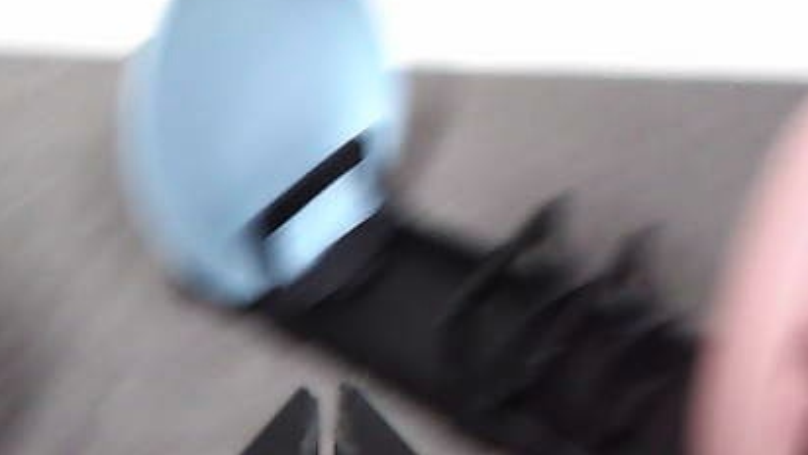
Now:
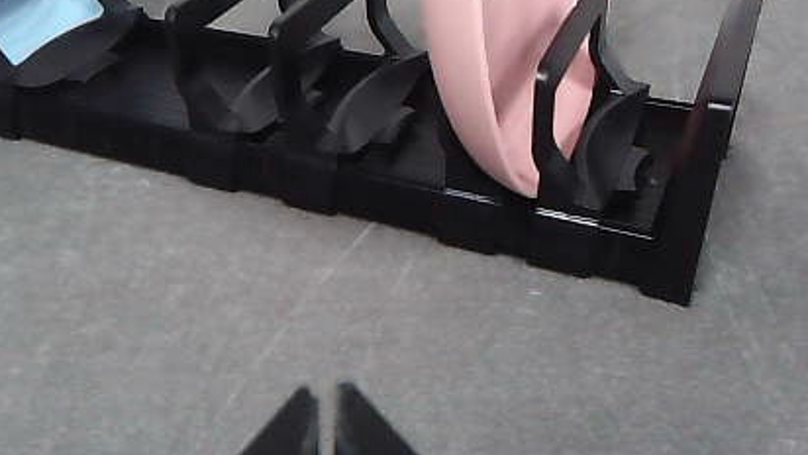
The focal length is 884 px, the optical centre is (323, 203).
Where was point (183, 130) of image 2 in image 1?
[450, 394]
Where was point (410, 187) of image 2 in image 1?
out of view
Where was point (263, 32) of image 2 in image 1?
[509, 229]
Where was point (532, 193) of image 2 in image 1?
out of view
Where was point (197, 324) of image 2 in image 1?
out of view
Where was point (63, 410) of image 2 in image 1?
out of view
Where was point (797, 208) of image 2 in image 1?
out of view
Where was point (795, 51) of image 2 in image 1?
out of view
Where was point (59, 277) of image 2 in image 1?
out of view
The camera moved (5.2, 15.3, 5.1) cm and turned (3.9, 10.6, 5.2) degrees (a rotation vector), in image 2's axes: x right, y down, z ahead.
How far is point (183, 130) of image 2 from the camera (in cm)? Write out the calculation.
Same point in image 1: (450, 394)
Lens distortion: small
With the camera's turn undone = (450, 394) rotated by (-3.9, -10.6, -5.2) degrees = (306, 451)
Parallax in y = 451 - 130 = 321 px
Pixels from centre = 451 - 203 = 248 px
Depth = (focal length · move down - pixels from centre · move ahead) / parallax = (884 · 15.3 - 248 · 5.1) / 321 = (13525.2 - 1264.8) / 321 = 12260.4 / 321 = 38.2 cm
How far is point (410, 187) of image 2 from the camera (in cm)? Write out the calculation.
Same point in image 1: out of view, so can't triangulate
Depth by eye ≈ 34.6 cm
